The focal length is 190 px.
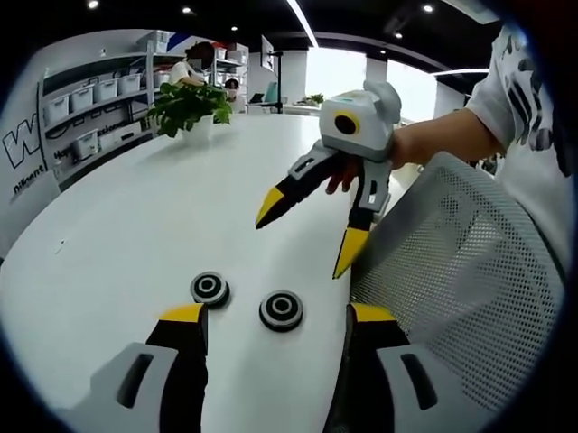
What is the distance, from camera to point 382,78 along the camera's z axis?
144.14 inches

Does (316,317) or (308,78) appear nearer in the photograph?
(316,317)

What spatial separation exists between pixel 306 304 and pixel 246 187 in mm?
286

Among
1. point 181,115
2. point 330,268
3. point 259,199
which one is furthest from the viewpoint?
point 181,115

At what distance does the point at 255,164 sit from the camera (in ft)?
1.68

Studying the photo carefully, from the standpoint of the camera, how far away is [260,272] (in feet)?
0.75

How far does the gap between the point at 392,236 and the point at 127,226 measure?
448 millimetres

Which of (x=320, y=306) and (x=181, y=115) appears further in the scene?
(x=181, y=115)

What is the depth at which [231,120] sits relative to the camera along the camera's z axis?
128.0 centimetres

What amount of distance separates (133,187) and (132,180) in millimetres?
64

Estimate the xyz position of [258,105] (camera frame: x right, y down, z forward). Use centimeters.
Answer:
(-28.5, -120.9, 175.1)

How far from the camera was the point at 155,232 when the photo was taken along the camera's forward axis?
0.901ft

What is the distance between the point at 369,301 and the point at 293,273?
4.09 inches

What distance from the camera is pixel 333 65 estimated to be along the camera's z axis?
150.09 inches

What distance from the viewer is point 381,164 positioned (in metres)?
0.18

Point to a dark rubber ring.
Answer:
[264,311]

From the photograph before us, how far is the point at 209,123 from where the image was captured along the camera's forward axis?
0.69 metres

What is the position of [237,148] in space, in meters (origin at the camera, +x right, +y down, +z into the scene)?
(-0.176, -0.258, 0.644)
